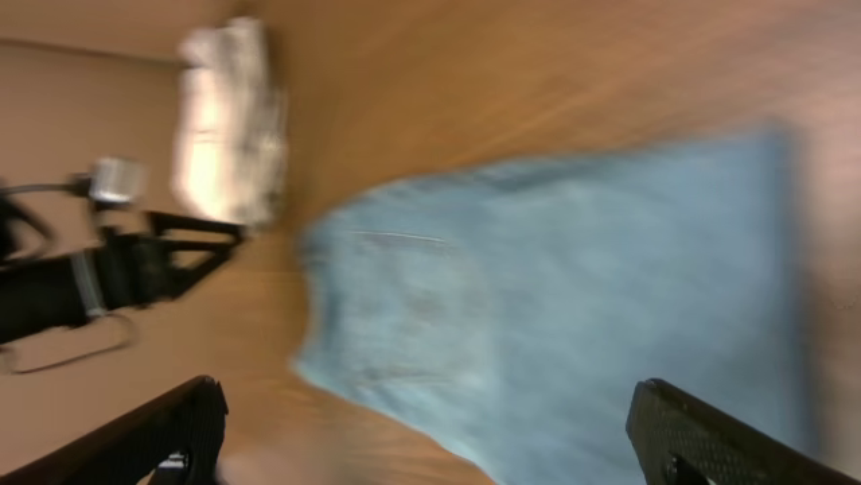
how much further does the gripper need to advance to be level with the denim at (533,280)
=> 20 centimetres
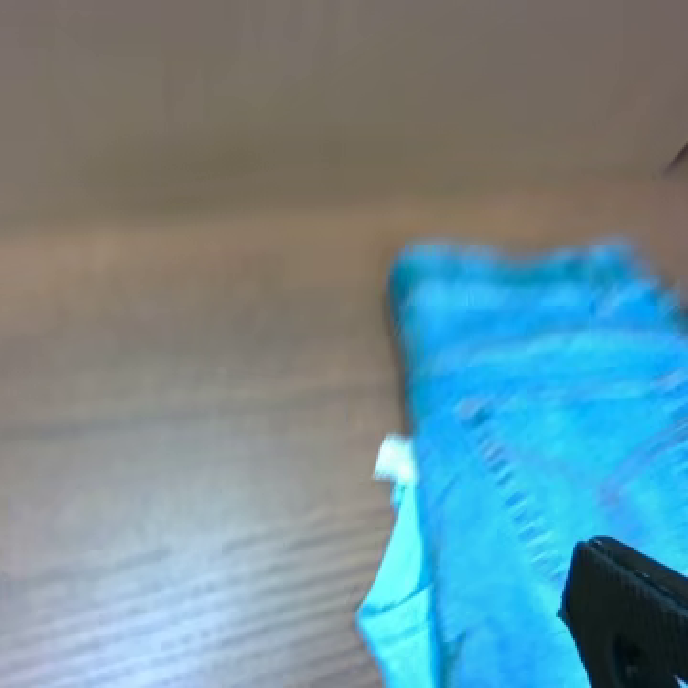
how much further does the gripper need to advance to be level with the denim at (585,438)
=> 25 centimetres
